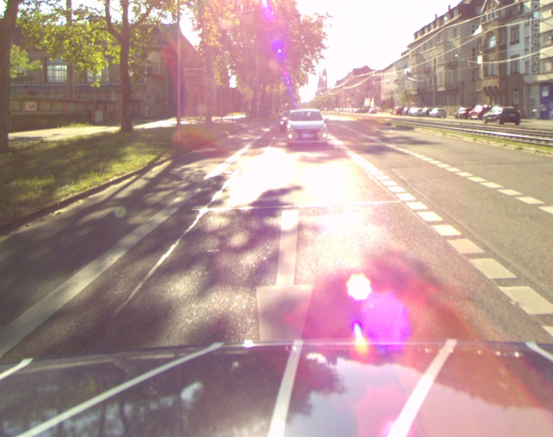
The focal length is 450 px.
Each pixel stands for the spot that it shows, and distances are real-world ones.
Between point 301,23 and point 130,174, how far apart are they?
45.2 m

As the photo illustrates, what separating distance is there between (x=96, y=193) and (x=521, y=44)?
53762 mm

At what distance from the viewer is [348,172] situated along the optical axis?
11.2m

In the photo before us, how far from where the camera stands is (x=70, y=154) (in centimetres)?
1446

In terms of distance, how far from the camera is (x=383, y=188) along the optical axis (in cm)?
908

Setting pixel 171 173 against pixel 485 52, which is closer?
pixel 171 173

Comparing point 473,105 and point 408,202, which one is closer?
point 408,202

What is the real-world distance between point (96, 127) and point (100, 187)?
21318 millimetres

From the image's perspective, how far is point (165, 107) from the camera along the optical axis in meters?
48.6

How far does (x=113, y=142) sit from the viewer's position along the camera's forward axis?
18.2 metres

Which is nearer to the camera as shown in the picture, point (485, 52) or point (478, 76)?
point (485, 52)

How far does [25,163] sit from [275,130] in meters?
20.1

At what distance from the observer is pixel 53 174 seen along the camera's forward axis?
1074 cm

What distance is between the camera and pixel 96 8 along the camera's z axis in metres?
21.6

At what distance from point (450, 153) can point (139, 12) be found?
762 inches

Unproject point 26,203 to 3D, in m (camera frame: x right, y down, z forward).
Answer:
(-4.23, -0.32, 8.04)

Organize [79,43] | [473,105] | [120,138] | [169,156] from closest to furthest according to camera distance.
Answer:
[169,156]
[120,138]
[79,43]
[473,105]

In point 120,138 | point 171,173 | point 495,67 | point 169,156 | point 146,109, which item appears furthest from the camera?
point 495,67

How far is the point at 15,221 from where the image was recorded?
7026 millimetres

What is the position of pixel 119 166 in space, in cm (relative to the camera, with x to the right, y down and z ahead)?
(-412, -142, 1219)

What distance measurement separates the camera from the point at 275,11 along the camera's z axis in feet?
169

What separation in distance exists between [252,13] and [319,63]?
1834 centimetres

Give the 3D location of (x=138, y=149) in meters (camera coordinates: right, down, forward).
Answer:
(-4.75, -2.43, 15.83)
